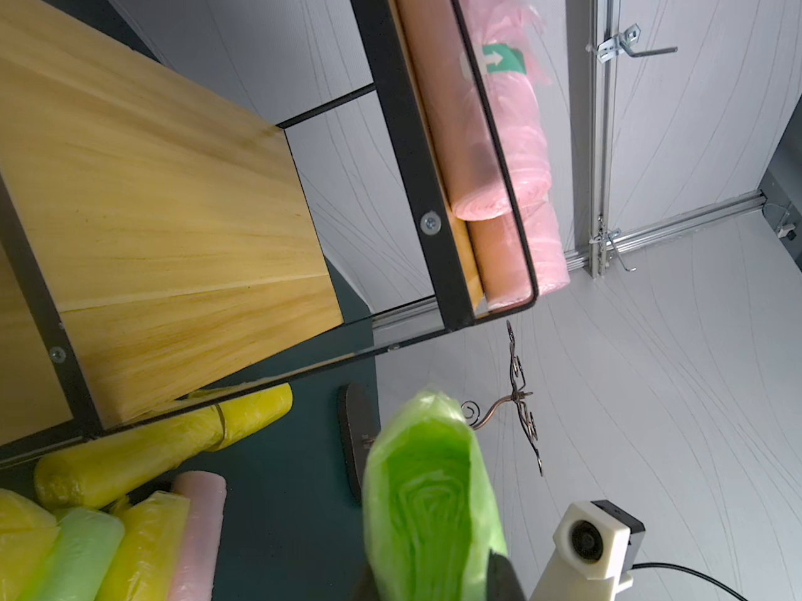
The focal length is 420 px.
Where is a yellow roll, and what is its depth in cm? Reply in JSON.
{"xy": [85, 475], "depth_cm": 29.9}
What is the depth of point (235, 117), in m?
0.35
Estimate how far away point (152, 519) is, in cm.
33.2
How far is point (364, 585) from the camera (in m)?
0.08
